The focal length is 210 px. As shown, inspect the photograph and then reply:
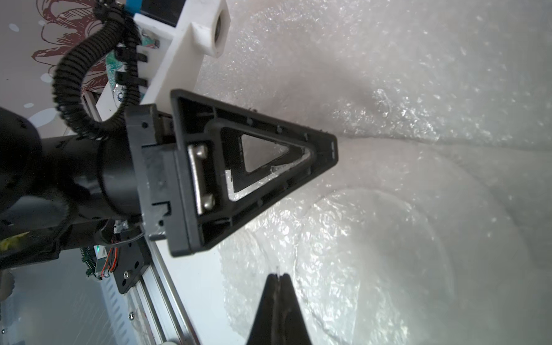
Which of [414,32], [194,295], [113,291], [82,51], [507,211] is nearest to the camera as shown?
[82,51]

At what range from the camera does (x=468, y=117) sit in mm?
142

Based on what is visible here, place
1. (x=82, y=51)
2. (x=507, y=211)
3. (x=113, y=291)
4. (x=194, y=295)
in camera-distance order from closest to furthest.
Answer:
1. (x=82, y=51)
2. (x=507, y=211)
3. (x=194, y=295)
4. (x=113, y=291)

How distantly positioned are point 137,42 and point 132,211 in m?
0.096

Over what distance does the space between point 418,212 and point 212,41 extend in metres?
0.178

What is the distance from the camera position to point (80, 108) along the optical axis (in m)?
0.103

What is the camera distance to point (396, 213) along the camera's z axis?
0.157 meters

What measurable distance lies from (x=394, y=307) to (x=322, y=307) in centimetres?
5.5

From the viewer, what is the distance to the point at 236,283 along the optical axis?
0.223 m

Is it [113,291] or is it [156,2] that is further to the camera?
[113,291]

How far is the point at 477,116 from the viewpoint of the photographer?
13.9cm

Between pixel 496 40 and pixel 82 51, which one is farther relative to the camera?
pixel 496 40

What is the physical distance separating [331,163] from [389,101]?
99mm

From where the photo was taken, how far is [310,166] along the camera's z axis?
0.354ft

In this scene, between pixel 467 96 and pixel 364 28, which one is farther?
pixel 364 28

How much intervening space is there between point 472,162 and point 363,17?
5.61 inches

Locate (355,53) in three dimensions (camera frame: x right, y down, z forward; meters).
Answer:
(0.072, -0.100, 0.183)

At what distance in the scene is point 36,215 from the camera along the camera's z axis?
12.0 centimetres

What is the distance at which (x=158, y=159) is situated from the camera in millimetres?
96

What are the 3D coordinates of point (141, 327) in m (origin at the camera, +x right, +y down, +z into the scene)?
(-0.181, 0.194, 0.288)

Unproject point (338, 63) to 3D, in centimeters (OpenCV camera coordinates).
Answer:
(5.8, -9.5, 19.0)

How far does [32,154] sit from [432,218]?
0.239 m

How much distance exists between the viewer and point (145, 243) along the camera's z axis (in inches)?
11.89
